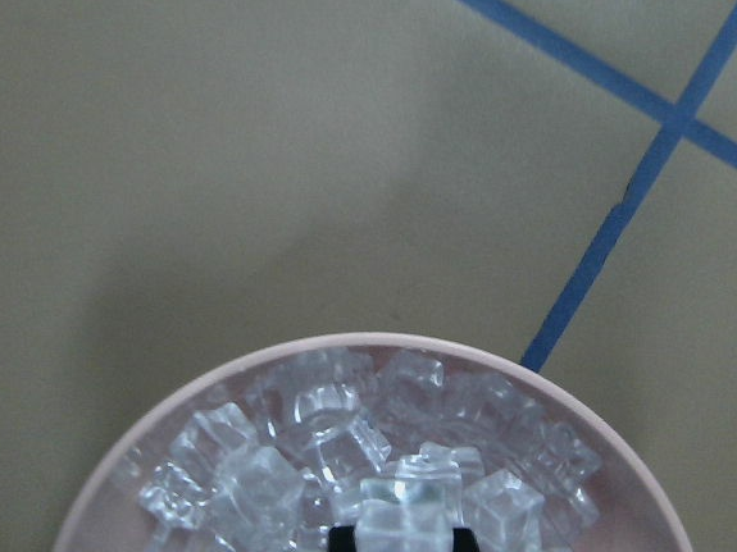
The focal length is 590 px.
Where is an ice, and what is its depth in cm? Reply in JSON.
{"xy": [490, 497], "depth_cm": 20.6}
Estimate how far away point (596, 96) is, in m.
0.264
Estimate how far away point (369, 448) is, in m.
0.212
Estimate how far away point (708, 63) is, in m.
0.263
